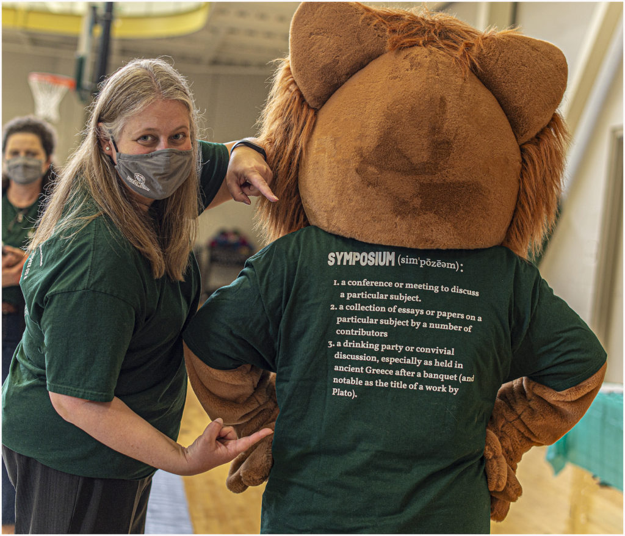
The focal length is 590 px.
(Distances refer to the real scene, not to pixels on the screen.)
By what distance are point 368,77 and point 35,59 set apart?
1137cm

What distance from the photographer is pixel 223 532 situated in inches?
104

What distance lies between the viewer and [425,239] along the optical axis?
3.58 feet

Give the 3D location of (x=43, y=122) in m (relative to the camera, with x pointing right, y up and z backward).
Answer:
(-1.09, 0.59, -2.42)

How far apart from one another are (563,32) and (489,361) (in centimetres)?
448

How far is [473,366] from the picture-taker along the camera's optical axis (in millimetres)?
1082

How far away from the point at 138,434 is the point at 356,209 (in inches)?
21.9

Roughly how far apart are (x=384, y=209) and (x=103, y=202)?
20.5 inches

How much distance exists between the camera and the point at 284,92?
124 centimetres

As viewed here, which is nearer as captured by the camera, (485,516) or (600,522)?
(485,516)

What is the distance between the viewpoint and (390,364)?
1.07 meters

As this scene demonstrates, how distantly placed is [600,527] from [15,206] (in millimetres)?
3037

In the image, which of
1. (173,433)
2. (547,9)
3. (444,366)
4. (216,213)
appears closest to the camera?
(444,366)

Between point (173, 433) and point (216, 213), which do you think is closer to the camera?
point (173, 433)

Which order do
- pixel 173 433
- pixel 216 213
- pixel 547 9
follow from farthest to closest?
1. pixel 216 213
2. pixel 547 9
3. pixel 173 433

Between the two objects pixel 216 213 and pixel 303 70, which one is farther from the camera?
pixel 216 213

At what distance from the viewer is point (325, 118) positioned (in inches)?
45.6

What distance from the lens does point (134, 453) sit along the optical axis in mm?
1038

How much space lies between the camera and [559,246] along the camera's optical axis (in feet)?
16.5

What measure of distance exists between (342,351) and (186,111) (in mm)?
555

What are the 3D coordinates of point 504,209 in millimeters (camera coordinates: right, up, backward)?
(369, 113, -1143)

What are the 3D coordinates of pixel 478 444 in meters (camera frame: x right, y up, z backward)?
(0.31, -0.33, -1.12)

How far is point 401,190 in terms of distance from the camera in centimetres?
108
